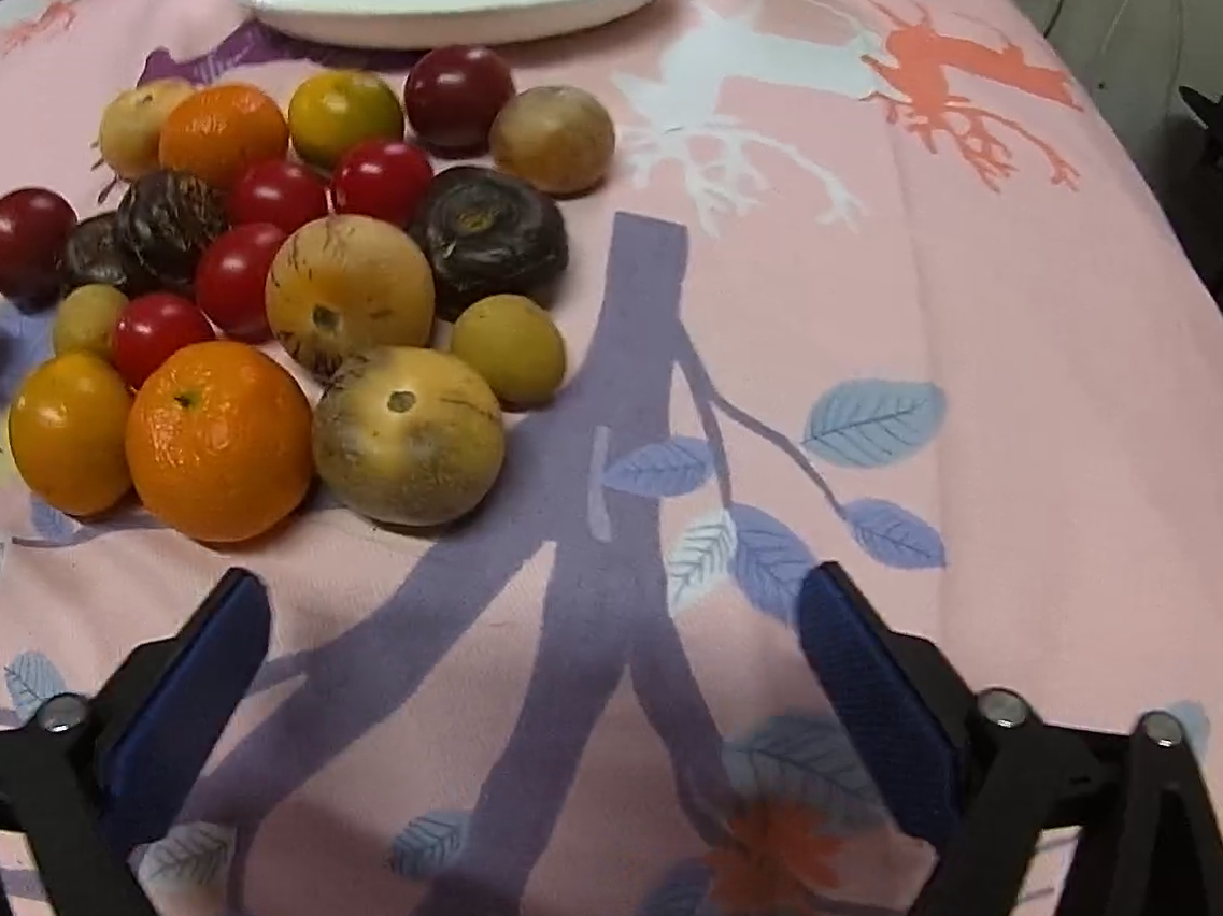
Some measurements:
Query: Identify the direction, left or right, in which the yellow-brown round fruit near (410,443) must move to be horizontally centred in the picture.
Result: right
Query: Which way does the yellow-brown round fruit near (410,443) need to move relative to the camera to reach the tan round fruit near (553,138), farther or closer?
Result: farther
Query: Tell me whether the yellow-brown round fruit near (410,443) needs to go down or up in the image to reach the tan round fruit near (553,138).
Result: up
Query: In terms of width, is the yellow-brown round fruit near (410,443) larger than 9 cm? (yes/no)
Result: no
